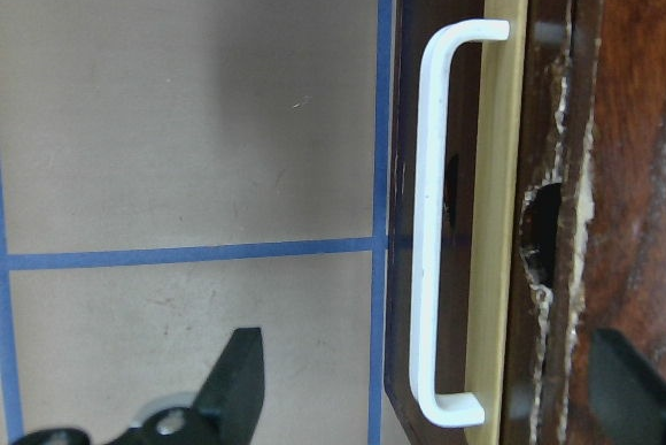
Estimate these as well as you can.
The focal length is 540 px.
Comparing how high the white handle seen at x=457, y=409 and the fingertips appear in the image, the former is lower.
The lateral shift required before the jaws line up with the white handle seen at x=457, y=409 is 2.2 centimeters right.
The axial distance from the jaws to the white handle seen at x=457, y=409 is 5.7 centimeters.
